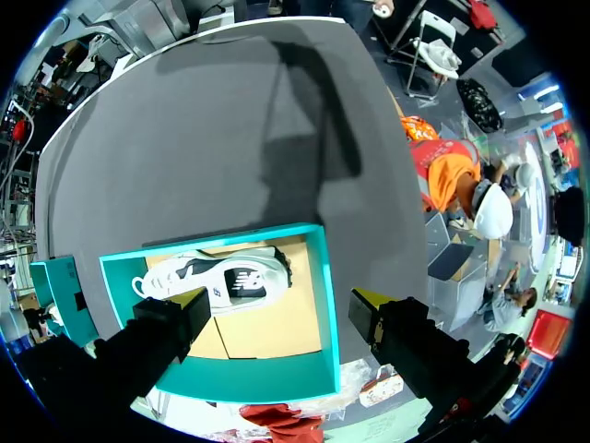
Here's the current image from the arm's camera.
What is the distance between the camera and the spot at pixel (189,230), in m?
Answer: About 0.359 m
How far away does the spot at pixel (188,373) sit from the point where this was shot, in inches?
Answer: About 11.3 in
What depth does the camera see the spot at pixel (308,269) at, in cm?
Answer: About 36.0 cm
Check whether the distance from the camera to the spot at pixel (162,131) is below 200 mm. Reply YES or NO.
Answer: NO
